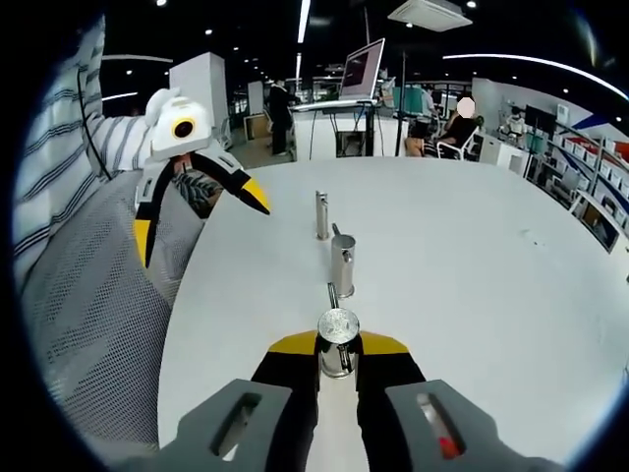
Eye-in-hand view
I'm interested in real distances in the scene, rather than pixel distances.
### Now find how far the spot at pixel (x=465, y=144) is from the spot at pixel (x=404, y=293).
About 2256 millimeters.

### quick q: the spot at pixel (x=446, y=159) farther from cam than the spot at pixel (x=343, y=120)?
No.

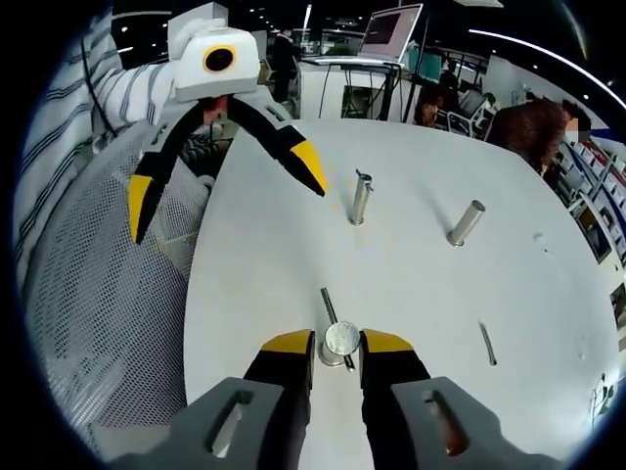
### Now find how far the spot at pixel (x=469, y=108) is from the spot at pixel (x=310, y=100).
About 1680 millimeters.

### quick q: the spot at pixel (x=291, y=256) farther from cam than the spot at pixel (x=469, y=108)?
No.

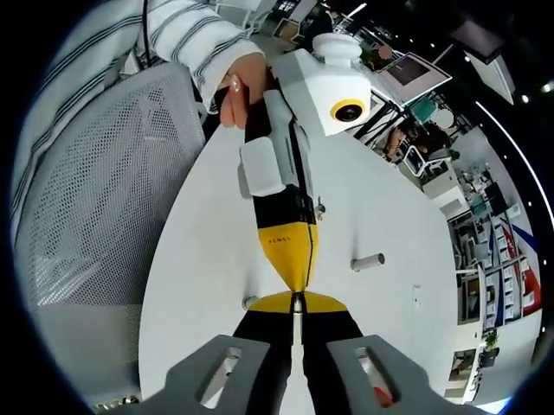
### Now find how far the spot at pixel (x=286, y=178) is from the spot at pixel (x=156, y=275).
About 206 millimeters.

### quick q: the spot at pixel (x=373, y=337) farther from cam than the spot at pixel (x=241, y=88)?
No.

